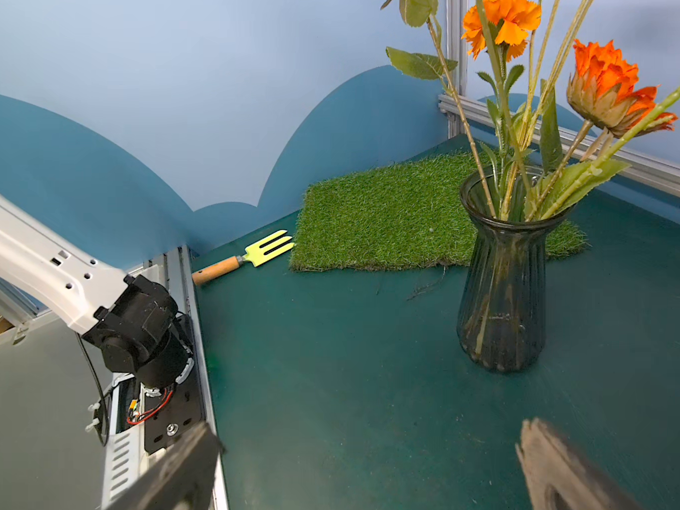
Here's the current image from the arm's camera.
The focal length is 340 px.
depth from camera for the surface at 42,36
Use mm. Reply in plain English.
Approximately 540 millimetres.
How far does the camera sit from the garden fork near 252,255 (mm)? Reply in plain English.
It's 702 millimetres away.
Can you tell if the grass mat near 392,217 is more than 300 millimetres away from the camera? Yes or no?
yes
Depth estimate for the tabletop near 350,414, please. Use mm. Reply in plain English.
It's roughly 409 millimetres from the lens.
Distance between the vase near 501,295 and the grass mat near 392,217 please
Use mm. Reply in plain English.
They're about 363 millimetres apart.
